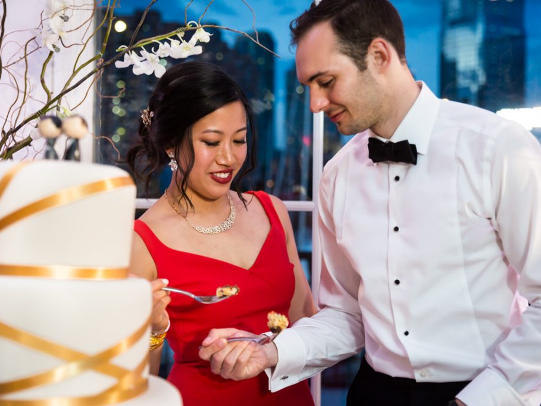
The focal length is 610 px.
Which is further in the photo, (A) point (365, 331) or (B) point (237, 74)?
(B) point (237, 74)

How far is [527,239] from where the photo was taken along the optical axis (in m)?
1.47

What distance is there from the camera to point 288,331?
1.76 metres

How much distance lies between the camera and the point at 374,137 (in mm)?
1708

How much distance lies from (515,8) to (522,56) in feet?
0.70

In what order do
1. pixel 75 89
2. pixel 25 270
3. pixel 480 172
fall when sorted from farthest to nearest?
1. pixel 75 89
2. pixel 480 172
3. pixel 25 270

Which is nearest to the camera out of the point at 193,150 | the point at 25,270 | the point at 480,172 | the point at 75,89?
the point at 25,270

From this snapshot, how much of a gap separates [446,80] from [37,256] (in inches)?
87.7

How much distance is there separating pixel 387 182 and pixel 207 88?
733mm

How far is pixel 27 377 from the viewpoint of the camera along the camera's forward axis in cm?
89

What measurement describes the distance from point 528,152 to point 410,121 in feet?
1.03

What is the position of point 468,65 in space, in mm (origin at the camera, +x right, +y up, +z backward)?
(877, 607, -2719)

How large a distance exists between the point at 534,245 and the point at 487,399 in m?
0.38

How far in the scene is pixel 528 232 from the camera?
4.79 ft

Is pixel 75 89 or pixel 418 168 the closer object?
pixel 418 168

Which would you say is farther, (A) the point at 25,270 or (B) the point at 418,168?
(B) the point at 418,168

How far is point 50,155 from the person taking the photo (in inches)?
39.6

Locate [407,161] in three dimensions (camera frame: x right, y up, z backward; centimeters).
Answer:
(36, 11, -163)

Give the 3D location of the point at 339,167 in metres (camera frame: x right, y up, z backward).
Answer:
(0.21, 0.11, -1.88)

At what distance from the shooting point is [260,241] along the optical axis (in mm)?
2242

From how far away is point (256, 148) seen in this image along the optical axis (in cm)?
265

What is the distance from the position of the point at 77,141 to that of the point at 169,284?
3.50 ft

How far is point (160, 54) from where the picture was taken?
1.95 m
